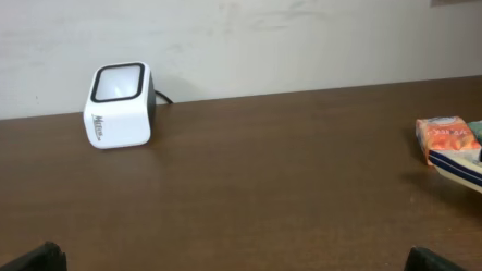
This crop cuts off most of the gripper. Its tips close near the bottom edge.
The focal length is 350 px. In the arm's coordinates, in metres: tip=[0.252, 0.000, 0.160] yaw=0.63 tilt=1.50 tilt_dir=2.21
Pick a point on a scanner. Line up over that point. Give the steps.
Scanner: at (120, 103)
Where the gripper would land: below the image
Error right in the image: about -0.170 m
Error up in the image: about 0.380 m
Image right, in the arm's axes = (cos(yaw), sin(yaw)) = (cos(0.63), sin(0.63)) = (0.808, 0.589)
Image up, in the arm's axes = (-sin(yaw), cos(yaw)) = (-0.589, 0.808)
Move = error right * image right + error up * image up = -0.170 * (0.808, 0.589) + 0.380 * (-0.589, 0.808) = (-0.361, 0.207) m
New position = tip + move = (0.252, 0.000) + (-0.361, 0.207) = (-0.109, 0.207) m
Distance to move = sqrt((-0.361)^2 + 0.207^2) = 0.416 m
Lined up already (within 0.02 m)? 0.416 >= 0.02, so no
